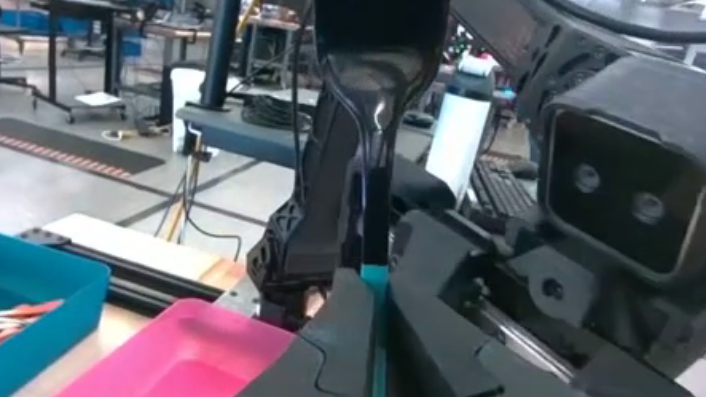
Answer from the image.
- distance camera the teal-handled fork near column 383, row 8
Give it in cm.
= 10.4
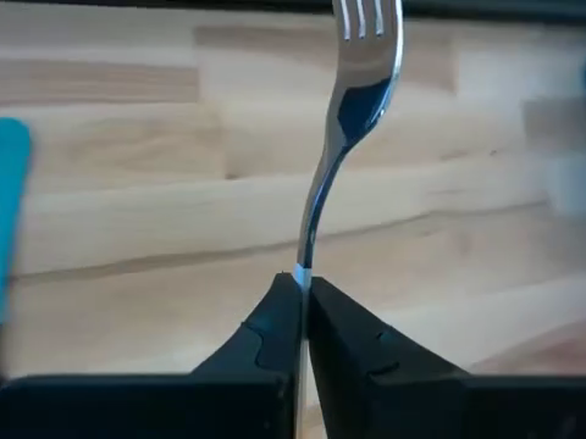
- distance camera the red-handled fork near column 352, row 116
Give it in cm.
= 9.8
